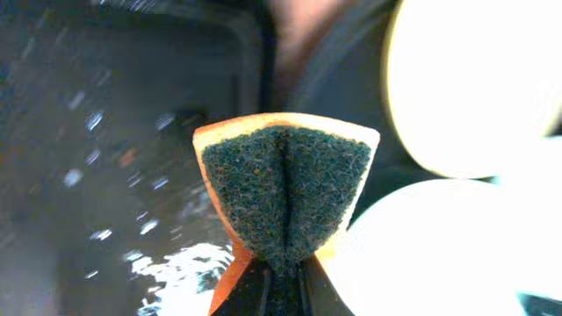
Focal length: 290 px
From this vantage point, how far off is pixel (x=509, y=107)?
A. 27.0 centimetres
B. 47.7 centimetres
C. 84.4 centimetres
A
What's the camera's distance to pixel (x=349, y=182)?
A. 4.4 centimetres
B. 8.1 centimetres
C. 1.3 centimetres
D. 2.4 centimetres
B
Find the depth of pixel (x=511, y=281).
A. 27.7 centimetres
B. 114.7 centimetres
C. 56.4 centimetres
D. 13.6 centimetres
A
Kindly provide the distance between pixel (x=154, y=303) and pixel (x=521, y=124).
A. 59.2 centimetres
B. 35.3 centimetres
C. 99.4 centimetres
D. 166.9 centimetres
B
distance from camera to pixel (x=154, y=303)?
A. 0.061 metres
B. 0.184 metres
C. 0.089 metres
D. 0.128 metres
B
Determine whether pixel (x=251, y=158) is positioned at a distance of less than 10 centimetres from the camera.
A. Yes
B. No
A
